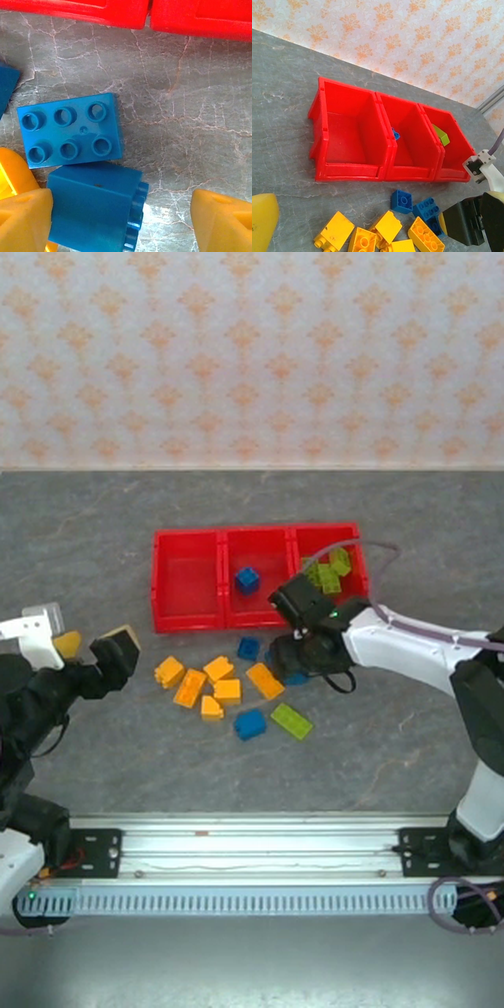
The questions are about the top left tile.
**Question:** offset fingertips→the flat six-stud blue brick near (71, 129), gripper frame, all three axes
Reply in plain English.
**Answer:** The flat six-stud blue brick near (71, 129) is 2.4 centimeters to the left, 2.4 centimeters up and 2.1 centimeters forward.

